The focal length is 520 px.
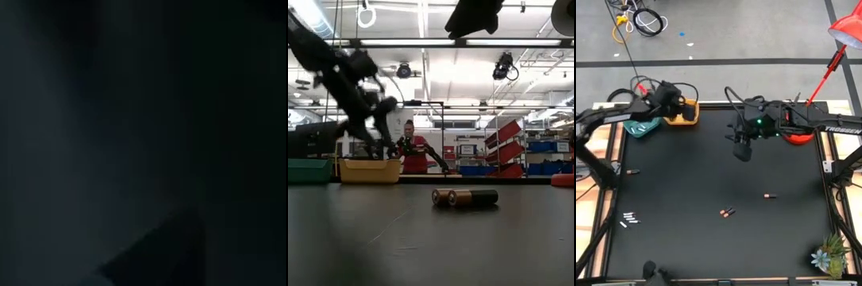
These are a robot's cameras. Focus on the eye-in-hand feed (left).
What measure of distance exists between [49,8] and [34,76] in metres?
0.08

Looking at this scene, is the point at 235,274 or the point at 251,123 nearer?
the point at 235,274

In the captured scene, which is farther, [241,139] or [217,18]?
[217,18]

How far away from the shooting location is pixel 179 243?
0.278ft

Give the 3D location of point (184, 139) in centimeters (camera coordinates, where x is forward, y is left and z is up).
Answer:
(43.8, -3.6, 0.3)

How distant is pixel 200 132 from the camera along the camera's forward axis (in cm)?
44.1

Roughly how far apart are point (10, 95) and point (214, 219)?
20.3 centimetres

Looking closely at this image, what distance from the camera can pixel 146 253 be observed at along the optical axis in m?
0.08

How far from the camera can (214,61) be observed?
0.48 metres

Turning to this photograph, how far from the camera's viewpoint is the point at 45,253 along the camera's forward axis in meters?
0.40

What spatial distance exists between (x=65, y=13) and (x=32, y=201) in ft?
0.63

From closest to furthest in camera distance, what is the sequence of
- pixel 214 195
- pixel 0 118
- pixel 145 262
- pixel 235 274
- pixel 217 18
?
pixel 145 262 → pixel 235 274 → pixel 214 195 → pixel 0 118 → pixel 217 18

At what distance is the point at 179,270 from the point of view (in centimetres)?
7.9

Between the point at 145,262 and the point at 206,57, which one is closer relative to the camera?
the point at 145,262

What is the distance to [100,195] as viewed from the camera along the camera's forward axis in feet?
1.37

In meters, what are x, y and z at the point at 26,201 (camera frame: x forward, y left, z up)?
(0.417, 0.086, -0.044)

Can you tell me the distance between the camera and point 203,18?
1.647 ft

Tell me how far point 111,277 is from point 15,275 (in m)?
0.34

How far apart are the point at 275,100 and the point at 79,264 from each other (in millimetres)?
215

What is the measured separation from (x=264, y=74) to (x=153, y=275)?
0.42 metres

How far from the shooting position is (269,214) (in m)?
0.40

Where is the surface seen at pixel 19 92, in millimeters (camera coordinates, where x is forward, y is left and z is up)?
(466, 102, 43)

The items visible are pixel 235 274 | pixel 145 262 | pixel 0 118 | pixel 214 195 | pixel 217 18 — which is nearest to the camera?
pixel 145 262
